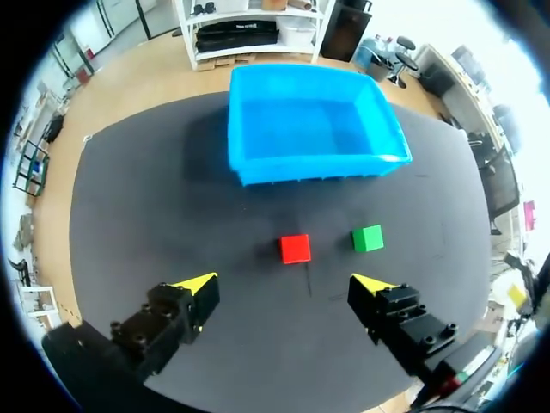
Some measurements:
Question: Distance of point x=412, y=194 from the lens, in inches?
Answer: roughly 10.3 in

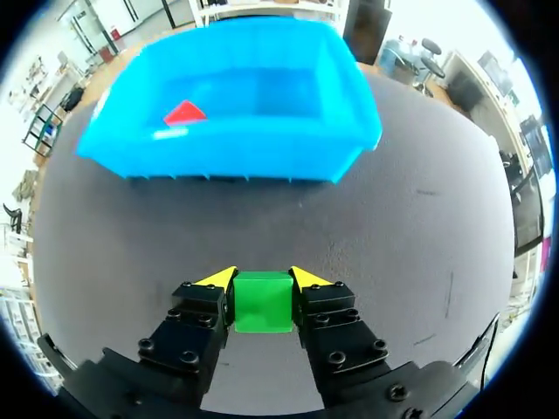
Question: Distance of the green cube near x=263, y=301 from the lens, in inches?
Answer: roughly 3.5 in

